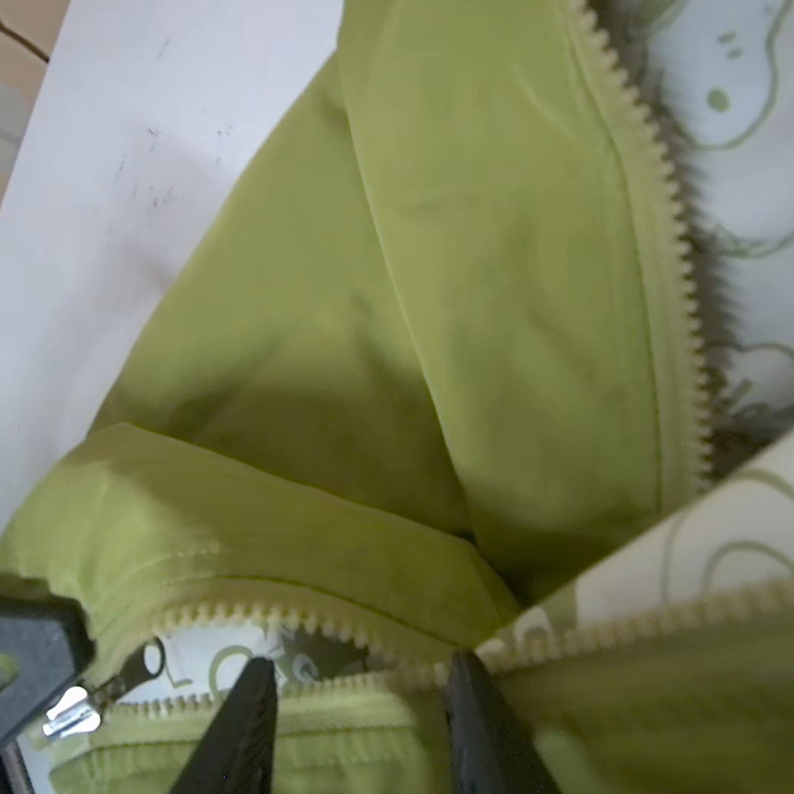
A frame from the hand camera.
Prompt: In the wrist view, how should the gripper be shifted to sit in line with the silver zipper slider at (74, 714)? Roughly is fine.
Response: The offset is 7cm left and 4cm down.

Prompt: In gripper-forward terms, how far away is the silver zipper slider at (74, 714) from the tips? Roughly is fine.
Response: I'd say 2cm.

